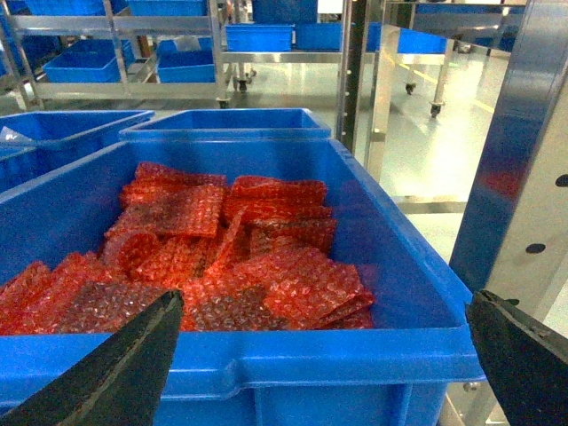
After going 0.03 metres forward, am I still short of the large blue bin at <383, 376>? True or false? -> false
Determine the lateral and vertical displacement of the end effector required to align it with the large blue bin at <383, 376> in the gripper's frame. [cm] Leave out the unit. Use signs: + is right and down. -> +2.8, +5.5
